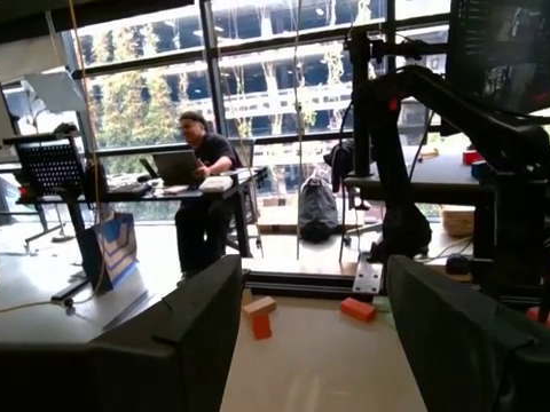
Prompt: Tell me the distance from the camera to the point at 100,39. (Unit: m) Roughly is fine. Digits only.
Response: 3.5

Prompt: Check which of the point at 541,81 and the point at 332,189 is farther from the camera.
Response: point at 332,189

Prompt: Tell me the distance from the viewpoint to the point at 535,310. (Unit: m) Roughly is fine. Digits only.
Response: 0.6

Prompt: Depth check: is the point at 277,21 in front of the point at 458,107 from the camera's point of view? Return a boolean.
Response: false

Prompt: How far is the point at 281,53 from where the picture was taken in m? Roughly is fine. Digits only.
Response: 3.2

Prompt: How distant is the point at 332,189 from the point at 541,81 in m? Roughly is fine. Digits only.
Response: 2.1

